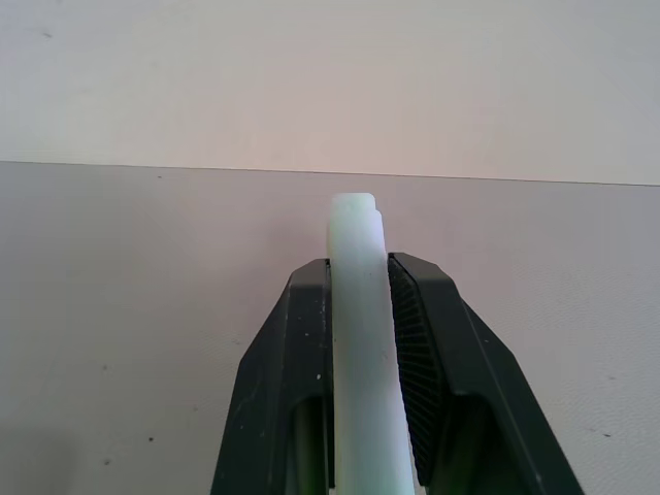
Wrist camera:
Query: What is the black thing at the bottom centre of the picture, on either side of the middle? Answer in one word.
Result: Gripper
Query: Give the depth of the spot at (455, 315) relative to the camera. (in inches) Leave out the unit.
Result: 2.6
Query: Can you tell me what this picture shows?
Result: A black gripper is holding a long, pale greenish-white object between its jaws, in front of a plain, light-coloured background with a few dark specks.
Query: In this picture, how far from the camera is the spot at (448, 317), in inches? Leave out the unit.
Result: 2.6
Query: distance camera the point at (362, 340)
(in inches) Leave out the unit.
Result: 3.4
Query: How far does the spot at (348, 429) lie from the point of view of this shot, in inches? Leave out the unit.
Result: 3.2
